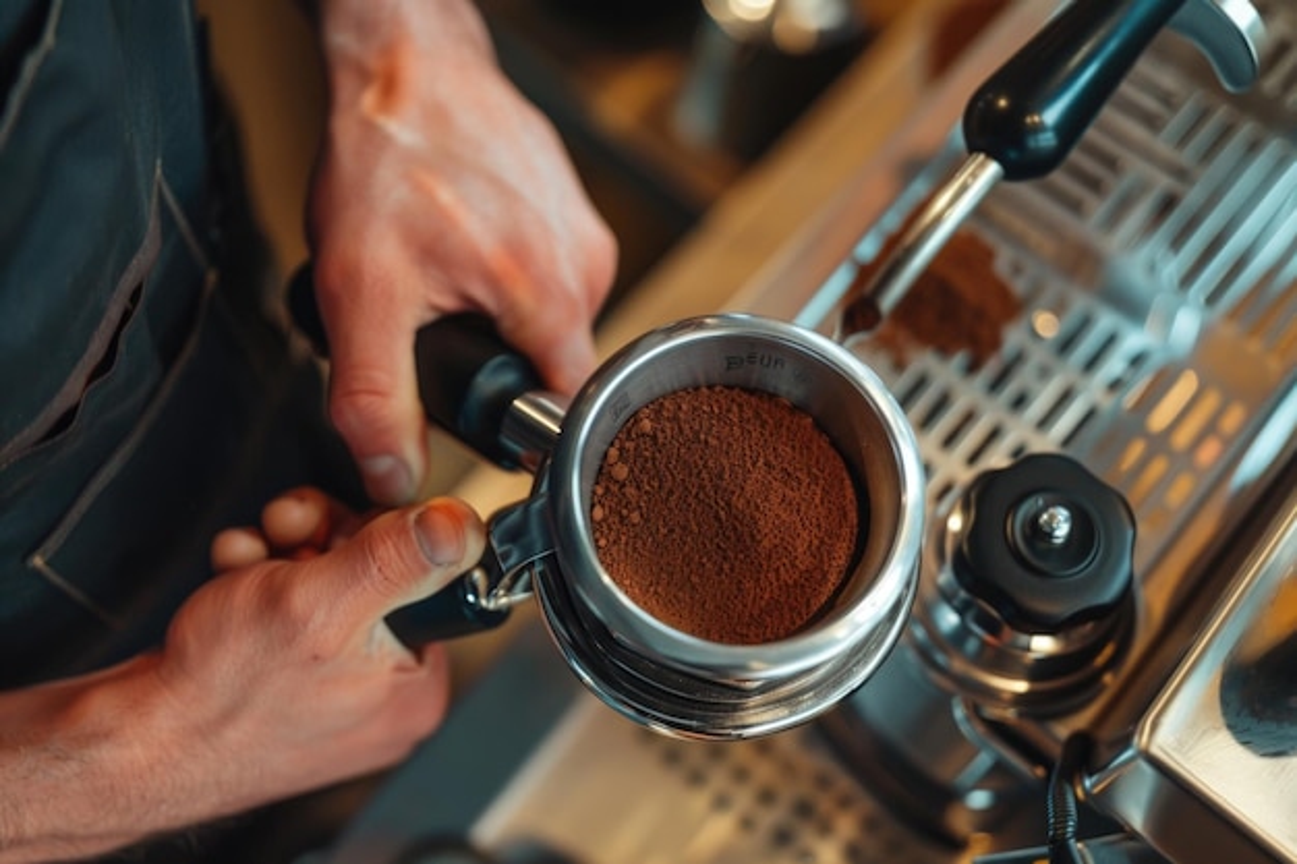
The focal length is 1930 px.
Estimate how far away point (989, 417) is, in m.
0.58
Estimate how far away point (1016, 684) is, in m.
0.53
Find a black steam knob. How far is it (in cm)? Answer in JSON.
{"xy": [1045, 543], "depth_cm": 50.6}
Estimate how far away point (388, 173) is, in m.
0.63
